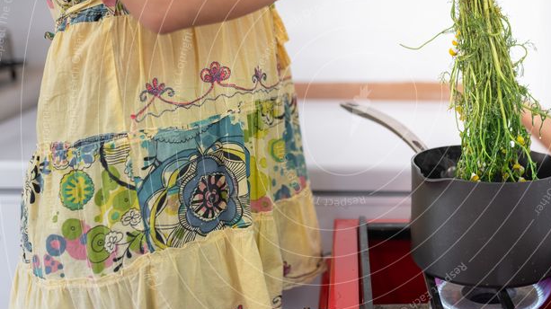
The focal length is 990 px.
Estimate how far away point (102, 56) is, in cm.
110.1
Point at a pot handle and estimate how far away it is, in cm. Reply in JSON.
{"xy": [386, 124], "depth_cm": 123.9}
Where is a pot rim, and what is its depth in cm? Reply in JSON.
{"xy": [487, 182], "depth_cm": 107.0}
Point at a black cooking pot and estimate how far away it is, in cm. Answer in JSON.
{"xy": [480, 217], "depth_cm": 107.7}
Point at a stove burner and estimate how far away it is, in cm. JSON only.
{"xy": [491, 301], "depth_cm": 117.7}
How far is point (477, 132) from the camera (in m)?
1.110
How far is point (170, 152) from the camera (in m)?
1.135
